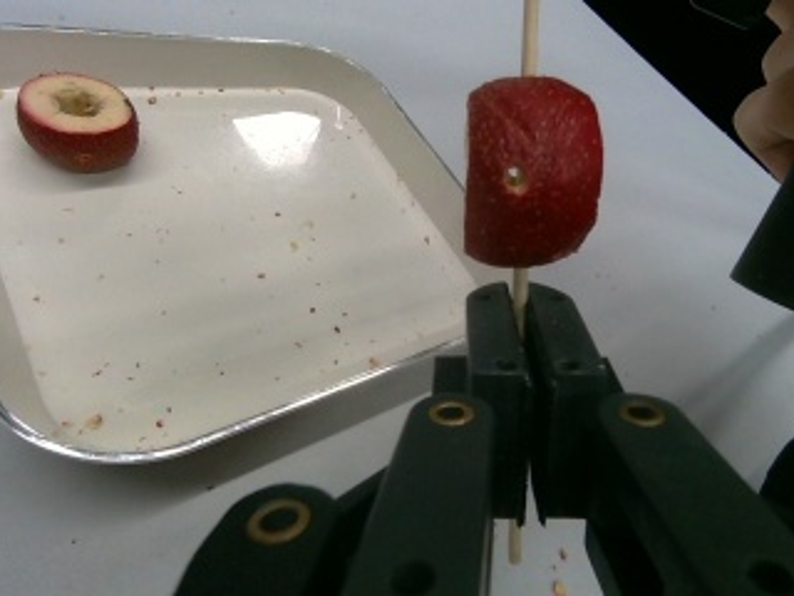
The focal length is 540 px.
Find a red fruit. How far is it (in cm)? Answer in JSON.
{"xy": [534, 132], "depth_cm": 7.8}
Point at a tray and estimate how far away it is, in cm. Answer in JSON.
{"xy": [189, 289], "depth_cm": 15.3}
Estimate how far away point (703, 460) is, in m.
0.060
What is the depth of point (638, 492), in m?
0.057
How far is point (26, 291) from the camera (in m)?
0.134
